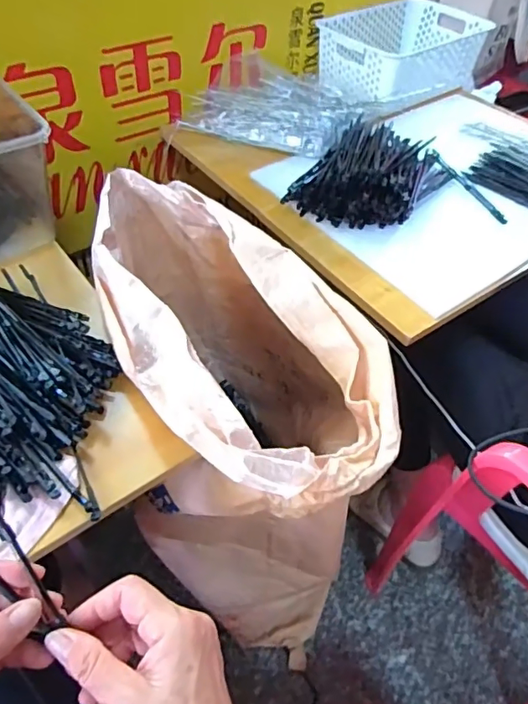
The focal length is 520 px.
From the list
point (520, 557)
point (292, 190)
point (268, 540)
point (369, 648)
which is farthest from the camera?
point (369, 648)

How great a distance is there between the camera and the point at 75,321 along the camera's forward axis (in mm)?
478

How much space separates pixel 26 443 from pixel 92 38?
30.41 inches

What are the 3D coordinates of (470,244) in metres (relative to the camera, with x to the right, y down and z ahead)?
(0.283, -0.147, 0.713)

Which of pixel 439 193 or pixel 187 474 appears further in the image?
pixel 439 193

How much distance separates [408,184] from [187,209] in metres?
0.300

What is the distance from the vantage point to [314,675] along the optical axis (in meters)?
0.796

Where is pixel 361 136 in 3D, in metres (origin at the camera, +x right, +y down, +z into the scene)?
(0.144, -0.319, 0.770)

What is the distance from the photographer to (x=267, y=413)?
949 millimetres

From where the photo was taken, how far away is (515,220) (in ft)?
2.419

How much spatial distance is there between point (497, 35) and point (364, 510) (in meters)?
0.946

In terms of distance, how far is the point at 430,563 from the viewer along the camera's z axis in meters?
0.866

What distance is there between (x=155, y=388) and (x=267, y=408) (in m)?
0.505

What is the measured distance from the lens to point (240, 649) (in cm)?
80.2

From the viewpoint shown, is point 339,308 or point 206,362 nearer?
point 339,308

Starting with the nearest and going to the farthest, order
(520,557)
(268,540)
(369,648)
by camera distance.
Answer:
(520,557), (268,540), (369,648)

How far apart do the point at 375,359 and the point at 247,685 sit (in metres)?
0.567

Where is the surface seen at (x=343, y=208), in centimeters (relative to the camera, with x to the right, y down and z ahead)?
(10.5, -19.0, 68.9)

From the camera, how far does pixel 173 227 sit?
62.7cm

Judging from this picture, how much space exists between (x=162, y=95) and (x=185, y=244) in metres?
0.366

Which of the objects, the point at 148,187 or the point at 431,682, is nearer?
the point at 148,187

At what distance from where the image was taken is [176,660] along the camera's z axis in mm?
275

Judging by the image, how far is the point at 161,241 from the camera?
676 millimetres
